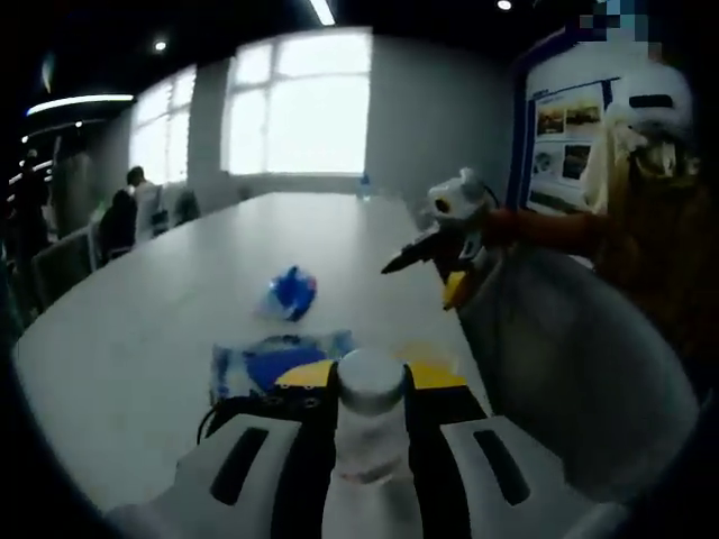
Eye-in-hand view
Prompt: How do the point at (234, 383) and the point at (518, 160) compare, which is closer to the camera? Use a full sentence.
Response: Between the point at (234, 383) and the point at (518, 160), the one more in the foreground is the point at (234, 383).

Prompt: How do the bottle at (369, 449) and the point at (249, 172) compare, which is closer to the camera? Use a full sentence.
Response: Between the bottle at (369, 449) and the point at (249, 172), the one more in the foreground is the bottle at (369, 449).

Prompt: How do the point at (548, 177) and the point at (373, 373) compare, which is closer to the camera? Use a full sentence.
Response: Between the point at (548, 177) and the point at (373, 373), the one more in the foreground is the point at (373, 373).

Prompt: How do the point at (190, 283) and the point at (293, 382) compare, which is closer to the camera? Use a full sentence.
Response: Between the point at (190, 283) and the point at (293, 382), the one more in the foreground is the point at (293, 382).

Prompt: What distance separates the bottle at (369, 449) from the point at (190, 283) in m? Use a full sentence.
Response: The estimated distance from the point at (190, 283) to the bottle at (369, 449) is 0.535 meters.

